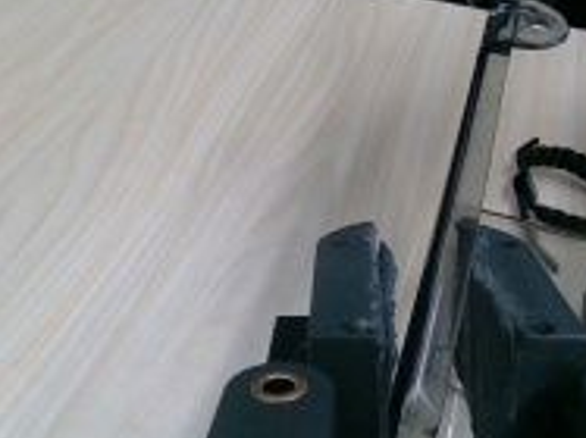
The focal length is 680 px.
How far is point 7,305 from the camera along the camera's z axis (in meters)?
0.301

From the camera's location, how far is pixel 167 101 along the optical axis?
1.344ft

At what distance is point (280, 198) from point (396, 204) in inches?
2.35

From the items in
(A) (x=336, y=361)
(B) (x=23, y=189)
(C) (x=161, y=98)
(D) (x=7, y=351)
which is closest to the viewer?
(A) (x=336, y=361)

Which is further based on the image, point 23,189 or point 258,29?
point 258,29

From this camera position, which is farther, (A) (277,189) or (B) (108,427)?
(A) (277,189)

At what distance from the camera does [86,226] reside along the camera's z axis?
0.335m

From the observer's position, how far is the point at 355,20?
0.485m

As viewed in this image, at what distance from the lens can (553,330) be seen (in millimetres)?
72

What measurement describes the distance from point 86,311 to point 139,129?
12.7 centimetres

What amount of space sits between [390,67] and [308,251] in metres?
0.173

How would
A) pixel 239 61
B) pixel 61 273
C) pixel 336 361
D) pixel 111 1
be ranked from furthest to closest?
pixel 111 1, pixel 239 61, pixel 61 273, pixel 336 361

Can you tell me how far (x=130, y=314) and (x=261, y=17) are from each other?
0.266 metres

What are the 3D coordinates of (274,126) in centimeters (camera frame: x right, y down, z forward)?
(-1.0, -5.3, 39.4)

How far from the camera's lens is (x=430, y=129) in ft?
1.297

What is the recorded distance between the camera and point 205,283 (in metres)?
0.311

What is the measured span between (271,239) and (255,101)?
115mm

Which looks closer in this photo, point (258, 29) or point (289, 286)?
point (289, 286)

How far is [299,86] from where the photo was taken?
0.424 meters

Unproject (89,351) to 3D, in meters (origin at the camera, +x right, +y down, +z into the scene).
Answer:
(-0.082, 0.054, 0.284)

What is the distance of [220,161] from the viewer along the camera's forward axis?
37.2cm

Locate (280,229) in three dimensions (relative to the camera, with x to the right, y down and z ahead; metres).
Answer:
(-0.005, 0.005, 0.335)

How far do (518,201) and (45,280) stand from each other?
234 mm
